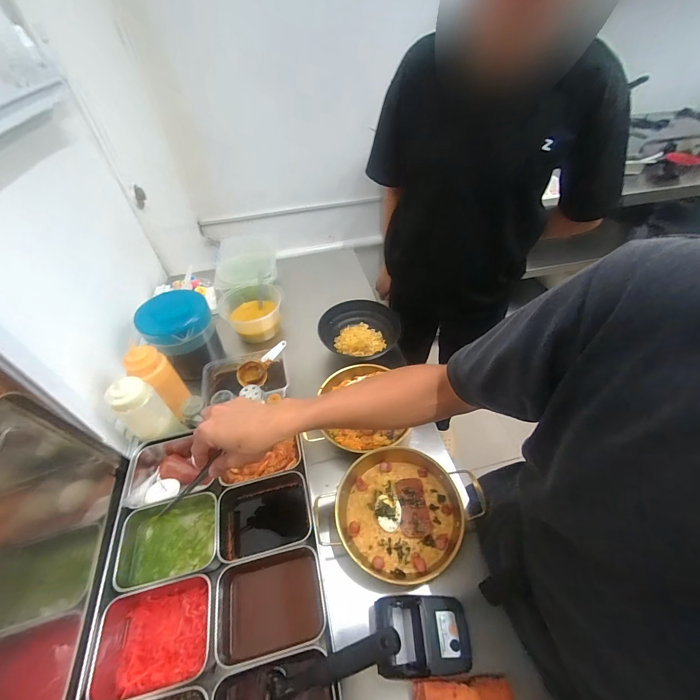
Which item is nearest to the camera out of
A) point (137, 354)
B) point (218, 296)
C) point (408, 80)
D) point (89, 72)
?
point (137, 354)

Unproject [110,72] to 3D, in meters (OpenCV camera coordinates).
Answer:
(-0.851, -0.986, 1.153)

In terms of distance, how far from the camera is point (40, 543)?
476 mm

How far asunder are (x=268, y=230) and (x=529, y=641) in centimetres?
171.2

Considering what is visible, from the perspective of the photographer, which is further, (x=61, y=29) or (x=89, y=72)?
(x=89, y=72)

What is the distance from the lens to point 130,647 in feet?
1.36

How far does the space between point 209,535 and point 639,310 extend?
1.910 feet

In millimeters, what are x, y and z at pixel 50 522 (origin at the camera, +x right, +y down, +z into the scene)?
(-481, 277, 521)

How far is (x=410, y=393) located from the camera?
40.0 cm

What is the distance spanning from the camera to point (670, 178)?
140.7 centimetres

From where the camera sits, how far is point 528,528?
0.32 meters

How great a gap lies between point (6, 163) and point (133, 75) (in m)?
0.80

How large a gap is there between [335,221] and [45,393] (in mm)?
1511

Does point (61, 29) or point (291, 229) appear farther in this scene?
point (291, 229)

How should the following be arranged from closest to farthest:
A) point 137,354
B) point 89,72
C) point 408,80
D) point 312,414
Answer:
point 312,414
point 137,354
point 408,80
point 89,72

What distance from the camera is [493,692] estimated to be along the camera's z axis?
366mm

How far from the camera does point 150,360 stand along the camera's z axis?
1.777 feet

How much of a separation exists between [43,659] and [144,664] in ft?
0.46

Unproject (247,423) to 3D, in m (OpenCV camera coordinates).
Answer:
(-0.119, 0.086, 0.379)

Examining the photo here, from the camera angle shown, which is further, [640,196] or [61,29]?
[640,196]

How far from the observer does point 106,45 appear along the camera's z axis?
109.8cm

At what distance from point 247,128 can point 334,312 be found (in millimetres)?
988

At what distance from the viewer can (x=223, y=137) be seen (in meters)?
1.30
